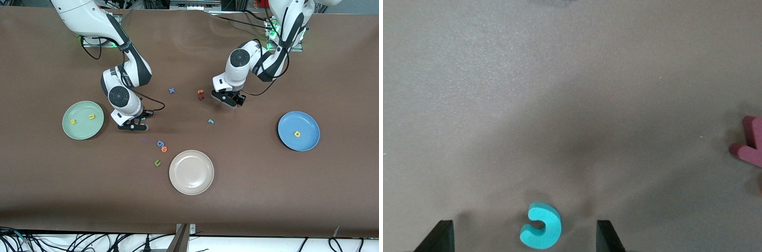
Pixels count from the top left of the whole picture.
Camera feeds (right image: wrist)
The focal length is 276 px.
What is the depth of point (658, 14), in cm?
14.5
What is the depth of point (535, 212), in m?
0.151
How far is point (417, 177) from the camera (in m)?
0.158
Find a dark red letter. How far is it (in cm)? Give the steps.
Pixel: (756, 147)
Edge pixels: (748, 116), (748, 162)
Apparent size = 162 - 116 = 46 px
Actual size ≈ 2.5 cm
Depth = focal length * actual size / apparent size = 276 * 2.5 / 46 = 15.0 cm
